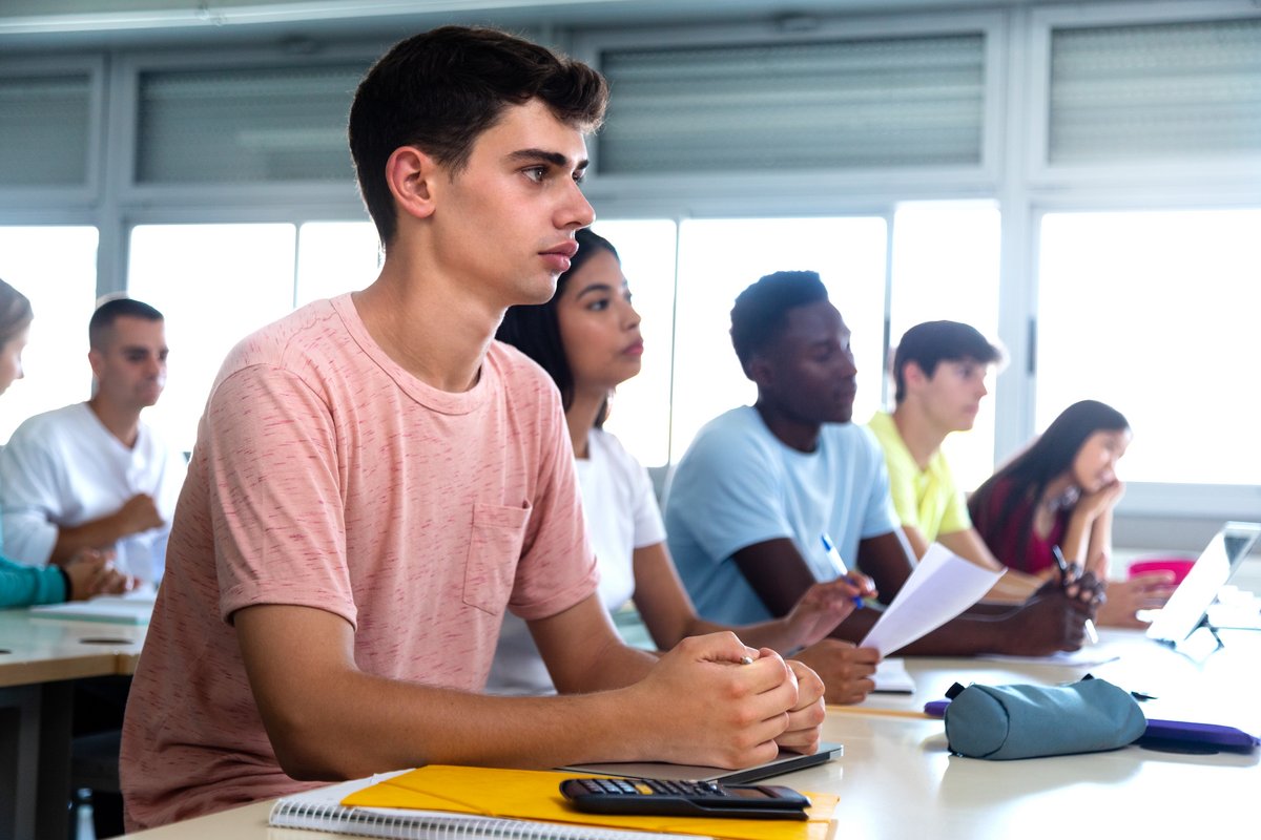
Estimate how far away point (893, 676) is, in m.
1.86
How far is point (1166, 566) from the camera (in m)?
3.93
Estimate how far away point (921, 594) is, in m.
1.71
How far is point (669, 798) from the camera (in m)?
0.92
